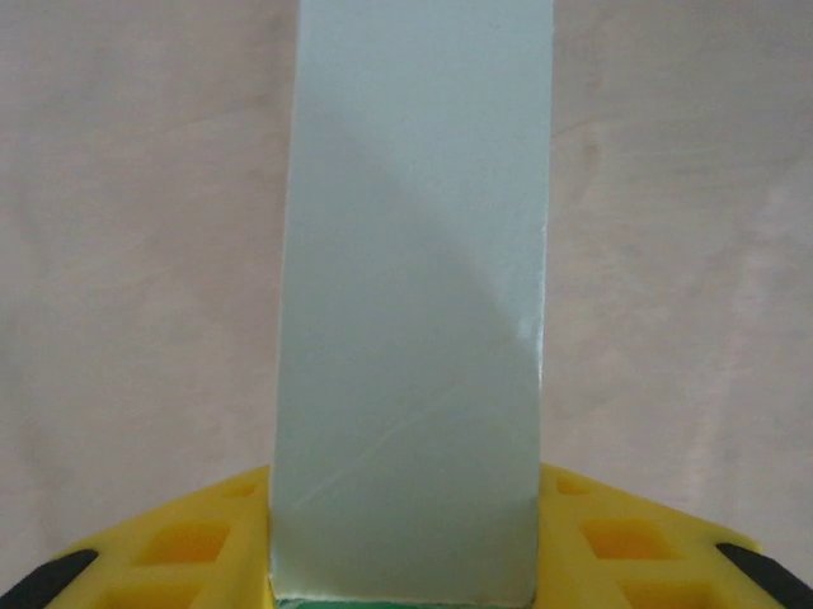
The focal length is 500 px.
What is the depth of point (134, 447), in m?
0.191
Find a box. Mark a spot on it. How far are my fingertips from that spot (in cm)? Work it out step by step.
Where the fingertips would meet: pixel (403, 494), depth: about 9.3 cm
Box: pixel (413, 292), depth: about 7.7 cm
Ahead = object depth - fingertip depth = 7.7 - 9.3 = -1.6 cm
Right of the fingertips: about 0.1 cm
Down from the fingertips: about -3.7 cm
Straight-line distance = sqrt(ahead^2 + right^2 + down^2) = sqrt((-1.6)^2 + 0.1^2 + (-3.7)^2) = 4.0 cm
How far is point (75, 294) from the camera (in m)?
0.197
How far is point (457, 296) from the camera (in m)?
0.077
